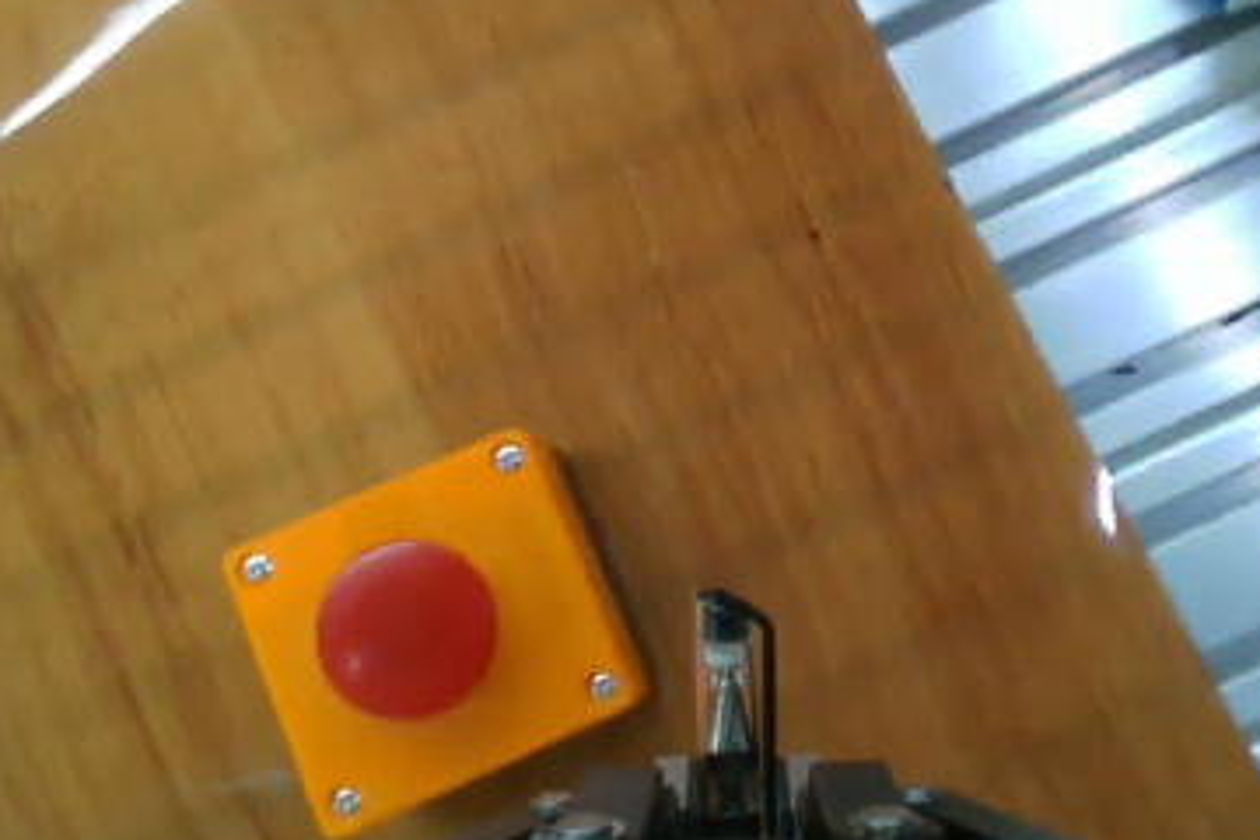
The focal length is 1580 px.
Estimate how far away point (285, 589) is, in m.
0.37
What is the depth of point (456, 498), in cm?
37.1
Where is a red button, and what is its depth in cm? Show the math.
Pixel: (407, 614)
Endpoints: (316, 631), (495, 631)
Size in pixels = 495 − 316 = 179 px
Actual size ≈ 3.9 cm
Depth = focal length × actual size ÷ size in pixels = 1580 × 3.9 ÷ 179 = 34.4 cm
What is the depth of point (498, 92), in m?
0.45
